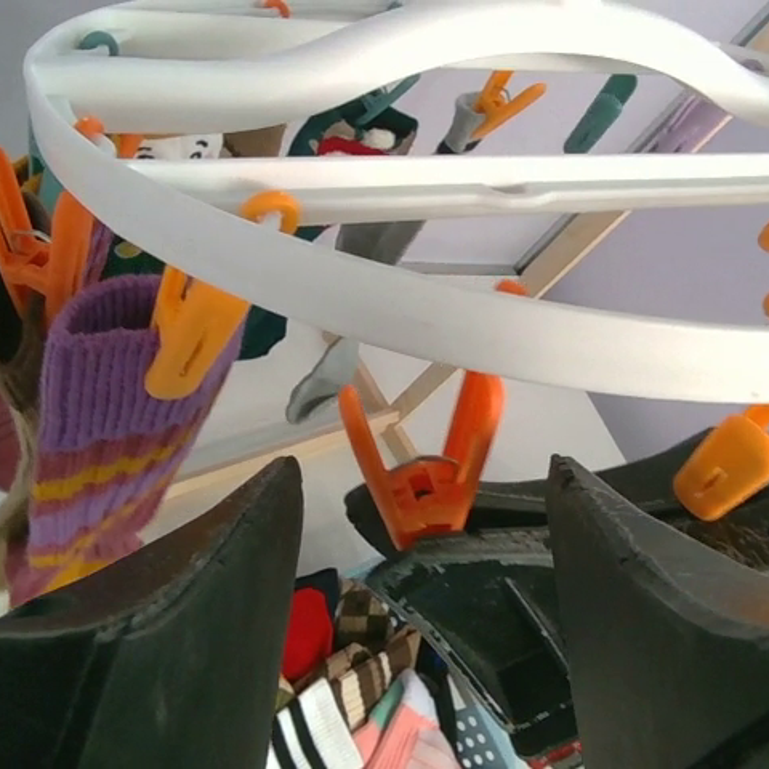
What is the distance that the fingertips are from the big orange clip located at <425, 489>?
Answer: 13mm
